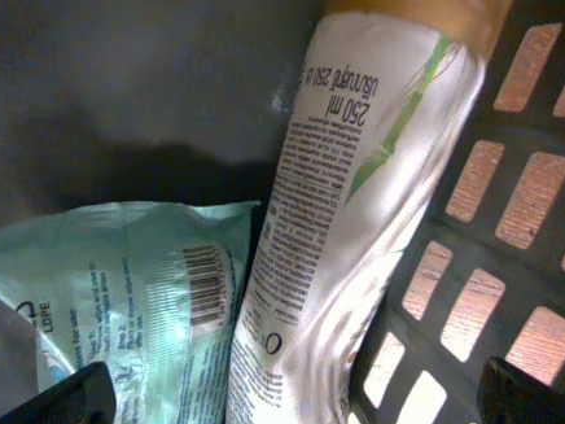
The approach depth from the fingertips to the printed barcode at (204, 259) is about 44 mm.
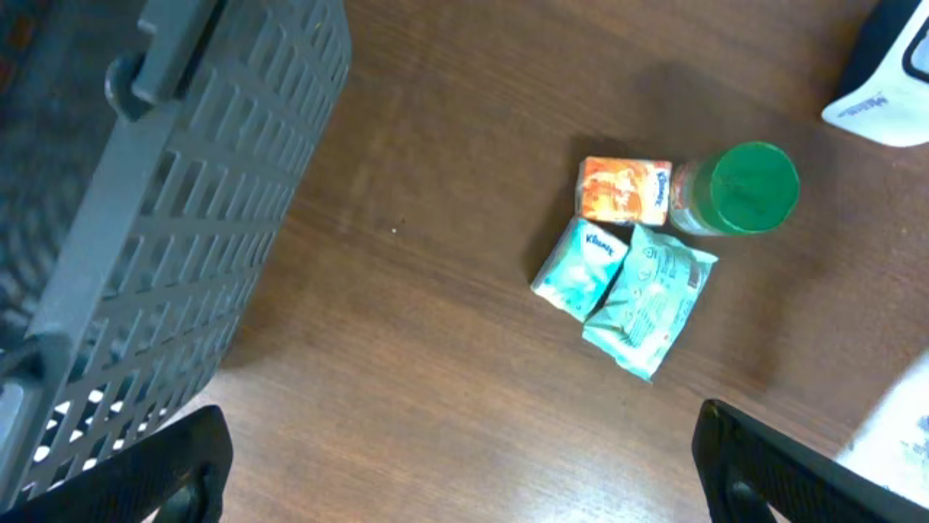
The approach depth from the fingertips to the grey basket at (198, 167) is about 136 mm.
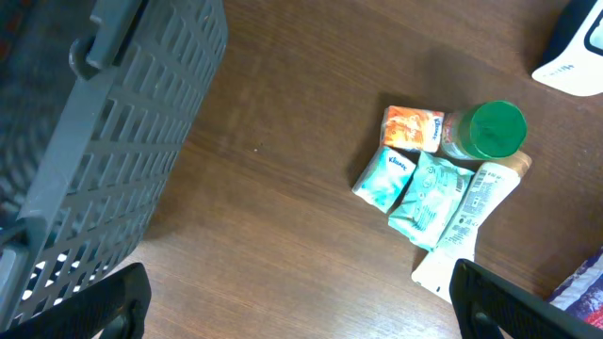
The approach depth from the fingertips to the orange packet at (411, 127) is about 311 mm.
